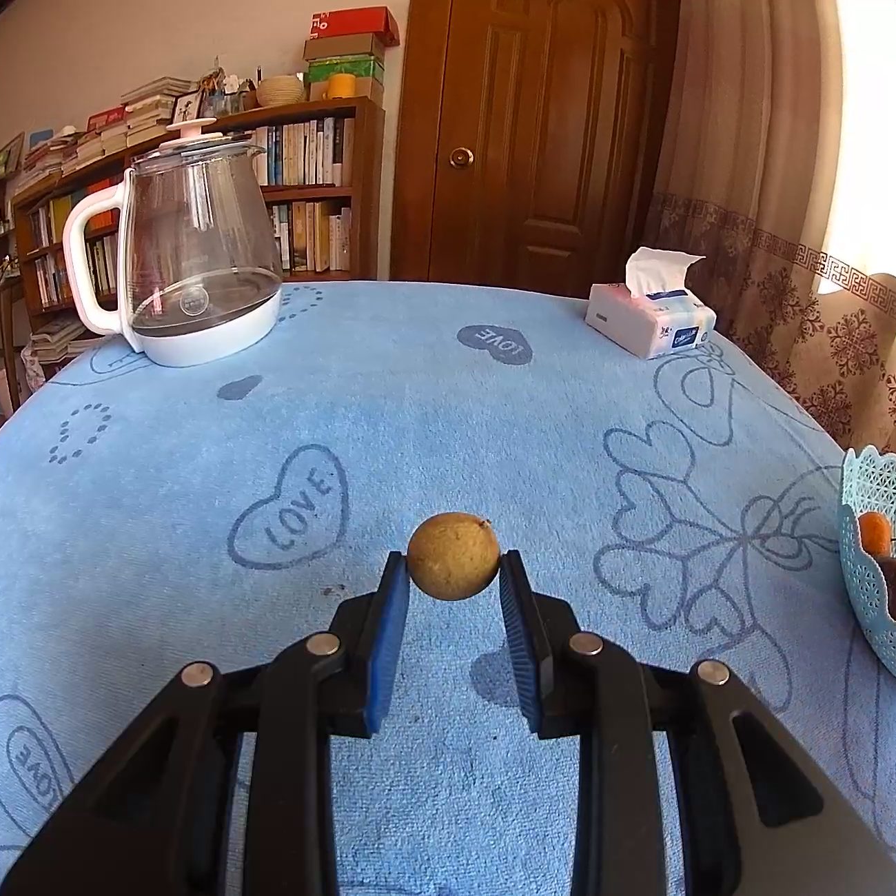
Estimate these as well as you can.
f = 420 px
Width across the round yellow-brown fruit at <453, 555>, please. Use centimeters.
I'd estimate 2.6cm.

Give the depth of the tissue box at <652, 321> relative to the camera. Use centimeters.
The depth is 35.0cm.

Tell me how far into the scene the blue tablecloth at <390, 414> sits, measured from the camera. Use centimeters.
The blue tablecloth at <390, 414> sits about 26.0cm away.

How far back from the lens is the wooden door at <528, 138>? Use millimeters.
Looks like 1017mm.

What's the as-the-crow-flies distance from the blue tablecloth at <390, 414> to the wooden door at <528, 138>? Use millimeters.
Roughly 1237mm.

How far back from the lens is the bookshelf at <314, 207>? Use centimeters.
Roughly 99.5cm from the viewpoint.

